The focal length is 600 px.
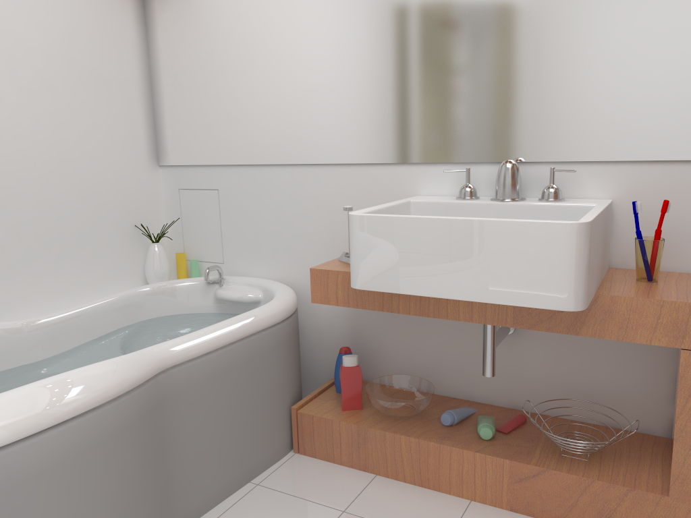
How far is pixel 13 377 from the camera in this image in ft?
6.16

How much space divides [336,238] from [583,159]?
957 millimetres

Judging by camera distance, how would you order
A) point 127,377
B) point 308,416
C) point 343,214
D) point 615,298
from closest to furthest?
point 127,377
point 615,298
point 308,416
point 343,214

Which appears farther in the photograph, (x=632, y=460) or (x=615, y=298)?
(x=632, y=460)

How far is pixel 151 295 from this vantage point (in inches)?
96.7

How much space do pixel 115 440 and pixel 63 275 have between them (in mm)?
1204

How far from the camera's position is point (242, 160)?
8.27 ft

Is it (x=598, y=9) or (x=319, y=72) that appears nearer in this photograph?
(x=598, y=9)

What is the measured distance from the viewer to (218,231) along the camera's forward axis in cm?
267

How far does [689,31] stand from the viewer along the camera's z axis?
1673 millimetres

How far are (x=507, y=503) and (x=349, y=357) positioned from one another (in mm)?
698

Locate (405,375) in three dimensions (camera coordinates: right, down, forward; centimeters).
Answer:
(22, 44, 225)

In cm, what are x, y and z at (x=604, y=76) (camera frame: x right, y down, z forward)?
(78, -55, 180)

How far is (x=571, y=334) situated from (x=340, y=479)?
3.04 ft

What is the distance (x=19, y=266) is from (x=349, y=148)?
4.27ft

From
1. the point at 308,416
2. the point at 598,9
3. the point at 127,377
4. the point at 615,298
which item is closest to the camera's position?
the point at 127,377

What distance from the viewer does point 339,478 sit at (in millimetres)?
2039

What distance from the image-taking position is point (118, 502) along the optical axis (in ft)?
4.59

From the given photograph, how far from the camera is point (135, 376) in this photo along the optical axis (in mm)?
1487

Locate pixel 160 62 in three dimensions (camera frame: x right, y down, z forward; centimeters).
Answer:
(-82, -87, 264)

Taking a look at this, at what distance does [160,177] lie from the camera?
2775 mm

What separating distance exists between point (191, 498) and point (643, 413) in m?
1.45

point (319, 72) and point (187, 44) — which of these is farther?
point (187, 44)
